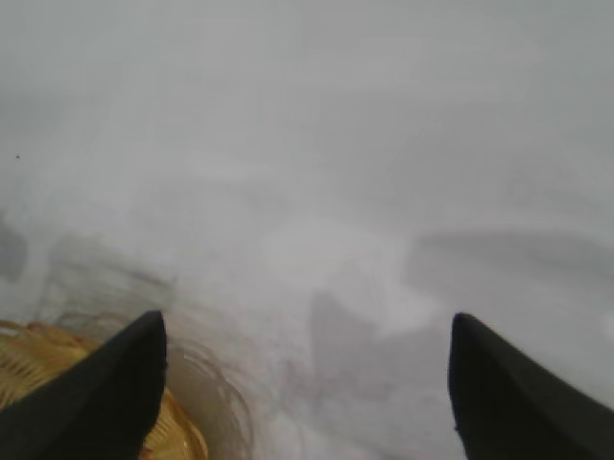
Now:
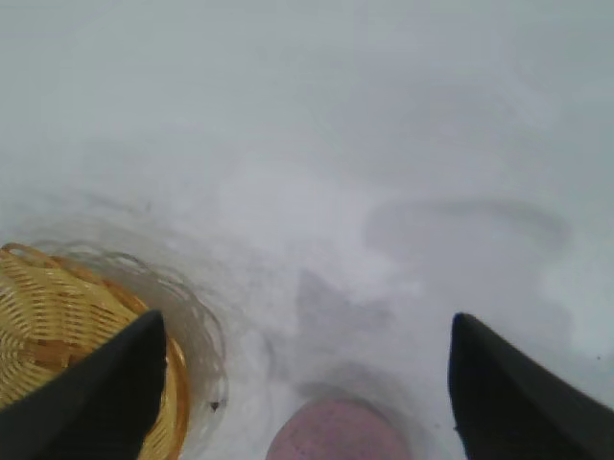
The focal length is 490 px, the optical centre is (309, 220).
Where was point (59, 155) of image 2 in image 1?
[90, 224]
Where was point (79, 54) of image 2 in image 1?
[112, 123]
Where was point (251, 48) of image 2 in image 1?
[280, 113]
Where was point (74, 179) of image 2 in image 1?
[103, 249]
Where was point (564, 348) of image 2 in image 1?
out of view
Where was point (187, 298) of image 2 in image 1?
[213, 376]
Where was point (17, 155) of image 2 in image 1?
[50, 225]
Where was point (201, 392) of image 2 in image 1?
out of view
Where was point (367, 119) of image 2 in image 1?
[402, 183]
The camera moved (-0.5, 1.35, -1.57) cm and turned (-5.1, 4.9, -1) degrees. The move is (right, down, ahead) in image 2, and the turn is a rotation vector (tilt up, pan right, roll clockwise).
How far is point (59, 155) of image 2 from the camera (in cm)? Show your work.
In image 1: (90, 224)
Lens distortion: small
Corrected for the turn = (90, 224) rotated by (5.1, -4.9, 1) degrees = (37, 175)
Parallax in x = 37 - 59 = -22 px
Pixels from centre = 37 - 309 = -272 px
Depth = (focal length × move right - pixels from centre × move ahead) / parallax = (490 × (-0.5) - (-272) × (-1.57)) / (-22) = (-245 - 427.04) / (-22) = -672.04 / (-22) = 30.5 cm
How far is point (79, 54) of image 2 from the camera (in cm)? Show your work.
In image 1: (112, 123)
Lens distortion: small
Corrected for the turn = (112, 123) rotated by (5.1, -4.9, 1) degrees = (58, 68)
Parallax in x = 58 - 79 = -21 px
Pixels from centre = 58 - 309 = -251 px
Depth = (focal length × move right - pixels from centre × move ahead) / parallax = (490 × (-0.5) - (-251) × (-1.57)) / (-21) = (-245 - 394.07) / (-21) = -639.07 / (-21) = 30.4 cm
